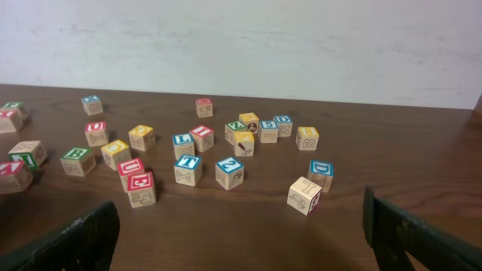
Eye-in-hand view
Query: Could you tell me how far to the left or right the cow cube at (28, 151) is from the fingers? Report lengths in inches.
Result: 11.9 in left
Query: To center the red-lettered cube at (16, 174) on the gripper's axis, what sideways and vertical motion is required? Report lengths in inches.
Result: 11.3 in left / 4.1 in down
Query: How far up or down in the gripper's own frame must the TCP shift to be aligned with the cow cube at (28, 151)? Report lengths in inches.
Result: 3.8 in down
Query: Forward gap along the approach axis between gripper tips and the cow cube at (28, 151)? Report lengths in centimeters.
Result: 23.2 cm
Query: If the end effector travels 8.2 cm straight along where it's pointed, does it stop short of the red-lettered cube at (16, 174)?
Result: Yes
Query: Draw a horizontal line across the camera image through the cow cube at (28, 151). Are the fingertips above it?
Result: No
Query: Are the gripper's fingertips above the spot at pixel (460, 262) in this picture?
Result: Yes
